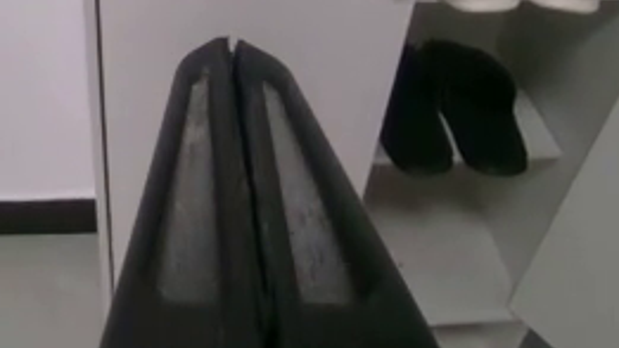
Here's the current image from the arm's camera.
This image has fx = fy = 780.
How far back from the lens is pixel (209, 20)? Use a full sentence.
The estimated depth of pixel (209, 20) from the camera is 55.5cm.
Camera-to-pixel (110, 43) range? Use a full sentence.
The scene depth at pixel (110, 43) is 55.0cm.
Compute the depth of pixel (456, 185) in camera coordinates. Use a full sentence.
Pixel (456, 185) is at a depth of 108.5cm.
I need to know which is nearer the camera, pixel (91, 290) or pixel (591, 136). Use a full sentence.
Between pixel (91, 290) and pixel (591, 136), the one closer to the camera is pixel (591, 136).
What depth would a depth sensor at the camera report for pixel (24, 3)? Use a full sentence.
Relative to the camera, pixel (24, 3) sits at a depth of 81.3cm.
the depth at pixel (475, 76)? Use a full sentence.
The z-distance from the camera to pixel (475, 76) is 89.8cm.
Pixel (591, 136) is how far from pixel (24, 3)? Use a full sentence.
The Euclidean distance from pixel (24, 3) to pixel (591, 136) measures 59.9cm.
